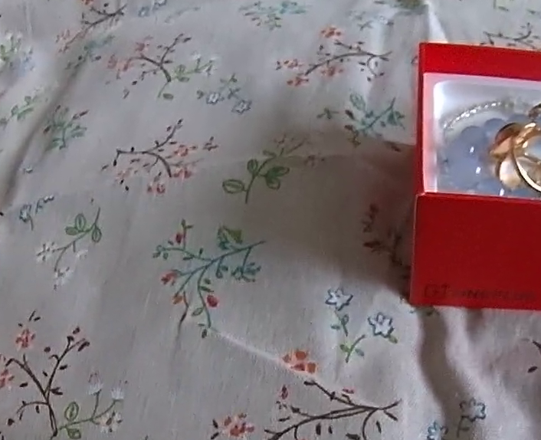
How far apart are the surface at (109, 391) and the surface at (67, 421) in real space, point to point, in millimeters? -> 20mm
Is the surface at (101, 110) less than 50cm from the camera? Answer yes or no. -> Yes
